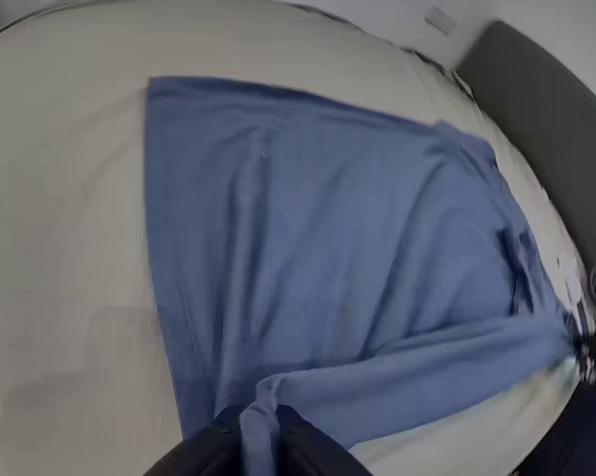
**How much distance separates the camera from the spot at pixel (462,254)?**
Maybe 30.2 centimeters.

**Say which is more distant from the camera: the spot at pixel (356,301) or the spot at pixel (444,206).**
It would be the spot at pixel (444,206).

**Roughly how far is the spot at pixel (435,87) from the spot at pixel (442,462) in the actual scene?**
Close to 104.5 centimeters.

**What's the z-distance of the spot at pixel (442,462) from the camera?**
Around 18.1 centimeters.

